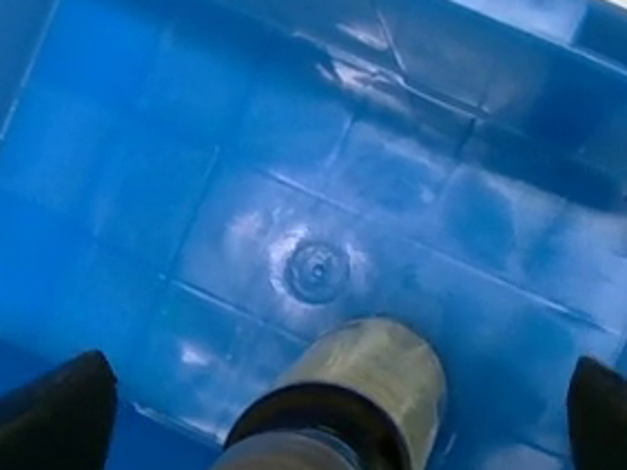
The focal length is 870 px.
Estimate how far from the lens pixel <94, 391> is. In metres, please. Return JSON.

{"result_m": 0.144}

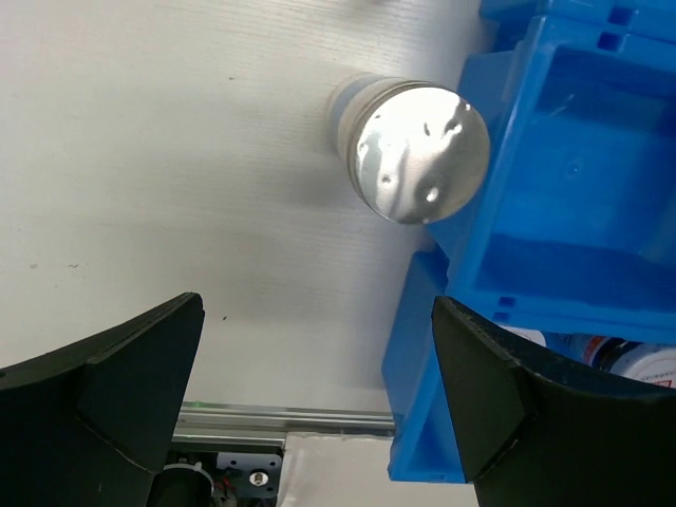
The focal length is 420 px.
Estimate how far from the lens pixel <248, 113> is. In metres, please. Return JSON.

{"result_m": 0.294}

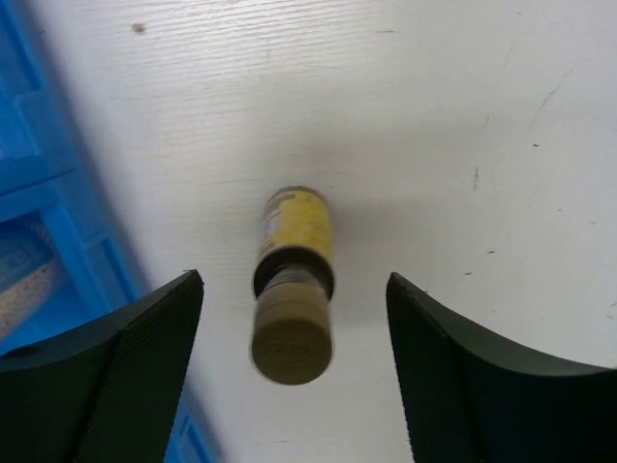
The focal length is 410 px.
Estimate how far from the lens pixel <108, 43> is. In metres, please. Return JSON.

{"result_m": 0.236}

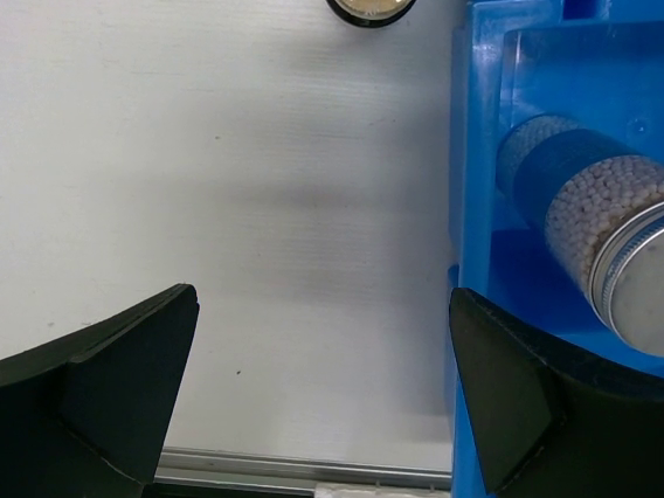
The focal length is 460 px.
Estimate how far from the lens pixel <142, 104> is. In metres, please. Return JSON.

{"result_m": 0.286}

